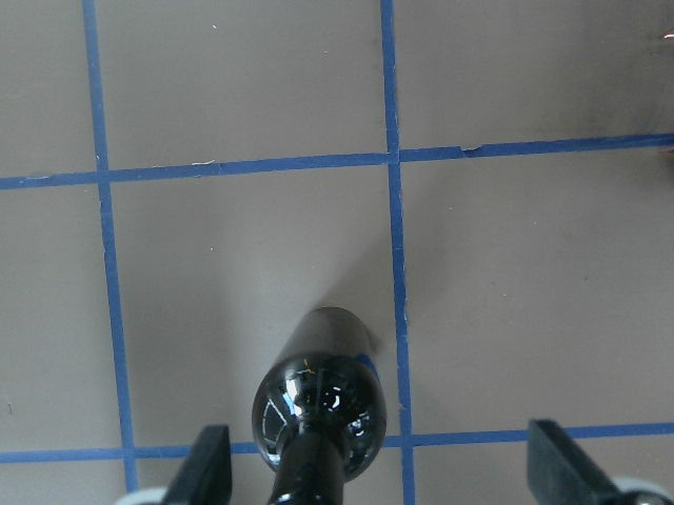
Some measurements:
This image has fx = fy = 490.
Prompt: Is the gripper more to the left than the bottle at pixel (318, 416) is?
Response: No

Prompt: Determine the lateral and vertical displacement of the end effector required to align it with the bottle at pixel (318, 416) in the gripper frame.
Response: 2.2 centimetres to the left / 2.7 centimetres down

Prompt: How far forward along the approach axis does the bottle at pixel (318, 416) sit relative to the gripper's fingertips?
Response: 7.4 centimetres

